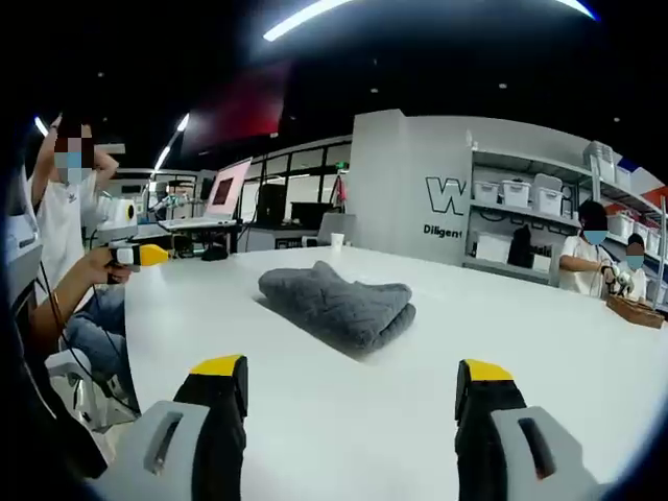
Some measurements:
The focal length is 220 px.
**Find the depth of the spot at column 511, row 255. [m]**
approx. 1.855 m

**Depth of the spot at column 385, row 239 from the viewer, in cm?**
approx. 281.0 cm

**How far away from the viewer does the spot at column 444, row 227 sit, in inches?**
approx. 100.8 in

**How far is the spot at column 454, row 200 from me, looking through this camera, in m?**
approx. 2.447 m

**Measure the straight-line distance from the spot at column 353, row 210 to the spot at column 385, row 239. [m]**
approx. 0.601 m

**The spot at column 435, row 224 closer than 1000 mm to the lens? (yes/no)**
no

